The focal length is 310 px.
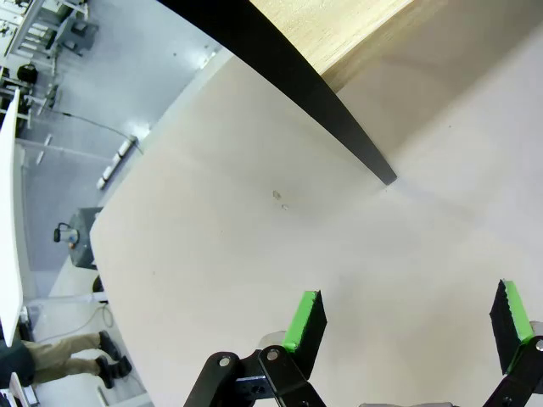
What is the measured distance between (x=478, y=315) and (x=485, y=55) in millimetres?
236

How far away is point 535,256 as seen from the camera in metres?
0.191

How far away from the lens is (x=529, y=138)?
0.662ft

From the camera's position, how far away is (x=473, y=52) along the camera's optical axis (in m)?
0.217

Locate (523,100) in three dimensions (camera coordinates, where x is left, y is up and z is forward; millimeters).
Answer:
(-232, 112, 206)

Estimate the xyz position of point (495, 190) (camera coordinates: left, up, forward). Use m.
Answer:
(-0.175, 0.023, 0.203)

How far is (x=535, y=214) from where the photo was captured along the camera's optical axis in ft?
0.638

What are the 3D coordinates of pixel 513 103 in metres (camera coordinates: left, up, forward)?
(-0.216, 0.106, 0.207)

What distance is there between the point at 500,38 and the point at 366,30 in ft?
0.499

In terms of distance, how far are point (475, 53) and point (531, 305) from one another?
0.232m

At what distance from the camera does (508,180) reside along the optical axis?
20.2 centimetres

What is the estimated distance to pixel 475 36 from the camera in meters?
0.218

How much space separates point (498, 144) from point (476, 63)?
8.2 cm

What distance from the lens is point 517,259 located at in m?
0.194

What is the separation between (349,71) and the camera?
22.8 cm

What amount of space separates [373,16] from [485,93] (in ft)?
0.403

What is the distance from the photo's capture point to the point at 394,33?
0.748ft
